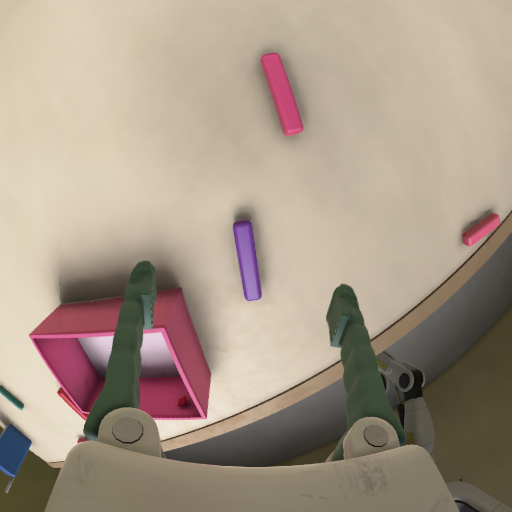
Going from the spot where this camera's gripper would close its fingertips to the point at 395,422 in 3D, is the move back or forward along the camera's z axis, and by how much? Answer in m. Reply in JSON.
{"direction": "back", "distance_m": 0.107}

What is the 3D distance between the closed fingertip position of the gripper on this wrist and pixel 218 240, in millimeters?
135

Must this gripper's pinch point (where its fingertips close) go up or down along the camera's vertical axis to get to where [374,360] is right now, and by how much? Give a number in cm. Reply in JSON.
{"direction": "down", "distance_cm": 2.3}

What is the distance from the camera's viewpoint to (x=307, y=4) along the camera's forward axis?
0.649 feet

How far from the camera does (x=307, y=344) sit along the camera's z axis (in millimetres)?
359

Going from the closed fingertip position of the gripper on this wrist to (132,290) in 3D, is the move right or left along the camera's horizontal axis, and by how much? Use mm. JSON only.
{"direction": "left", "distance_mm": 62}

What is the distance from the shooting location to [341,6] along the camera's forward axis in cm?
19.8

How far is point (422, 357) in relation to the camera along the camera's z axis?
4.874ft

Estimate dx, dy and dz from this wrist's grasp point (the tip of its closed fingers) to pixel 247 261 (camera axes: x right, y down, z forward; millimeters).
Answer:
(-2, -20, 110)

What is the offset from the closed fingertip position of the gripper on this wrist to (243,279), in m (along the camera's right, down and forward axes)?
(-0.007, 0.001, 0.118)

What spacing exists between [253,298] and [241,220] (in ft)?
0.312

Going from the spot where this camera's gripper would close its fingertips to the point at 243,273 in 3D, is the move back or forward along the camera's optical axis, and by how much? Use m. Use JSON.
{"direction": "forward", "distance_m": 0.115}

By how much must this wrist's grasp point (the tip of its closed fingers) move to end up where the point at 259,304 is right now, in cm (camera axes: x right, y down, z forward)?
(1.2, 3.8, 15.5)

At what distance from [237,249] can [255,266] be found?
0.029 metres

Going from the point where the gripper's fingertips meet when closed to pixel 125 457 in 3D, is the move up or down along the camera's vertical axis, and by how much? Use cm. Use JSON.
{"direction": "down", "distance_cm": 1.9}

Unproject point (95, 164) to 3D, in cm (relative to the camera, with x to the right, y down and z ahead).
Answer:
(-19.9, -11.3, 25.3)

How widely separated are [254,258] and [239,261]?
18 mm

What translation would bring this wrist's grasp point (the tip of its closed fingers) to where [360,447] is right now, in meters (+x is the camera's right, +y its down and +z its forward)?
(0.040, 0.032, -0.118)

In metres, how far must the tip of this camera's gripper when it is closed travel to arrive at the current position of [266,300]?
0.158

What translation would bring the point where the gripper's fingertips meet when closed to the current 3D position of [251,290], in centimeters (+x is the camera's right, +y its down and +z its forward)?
(0.2, 1.5, 12.2)
